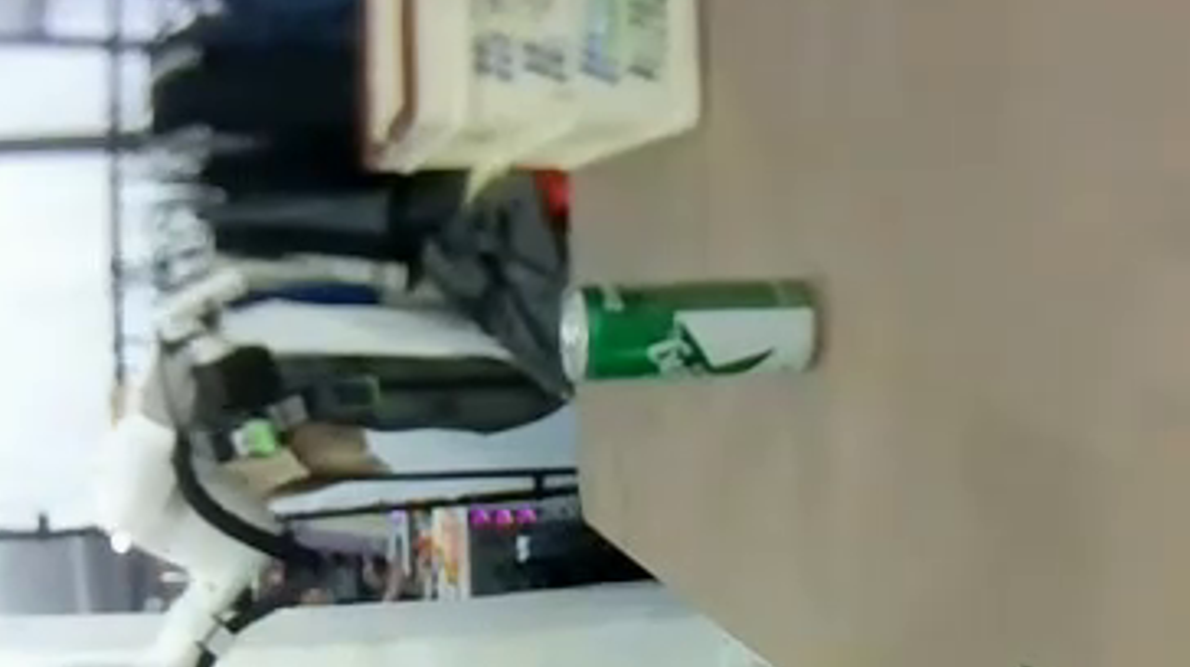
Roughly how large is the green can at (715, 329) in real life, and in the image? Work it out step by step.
Physical span ≈ 14.0 cm
Edges: (560, 334), (815, 326)
Span in the image = √((815 − 560)² + (334 − 326)²) = 255 px
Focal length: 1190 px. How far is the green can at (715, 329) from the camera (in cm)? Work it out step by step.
Depth = focal length × physical span ÷ span in the image = 1190 × 14.0 ÷ 255 = 65.3 cm
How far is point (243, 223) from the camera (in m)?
1.961
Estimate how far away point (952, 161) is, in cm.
51.2
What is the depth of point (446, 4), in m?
0.756
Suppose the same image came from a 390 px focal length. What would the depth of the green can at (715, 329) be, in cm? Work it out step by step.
Depth = focal length × physical span ÷ span in the image = 390 × 14.0 ÷ 255 = 21.4 cm
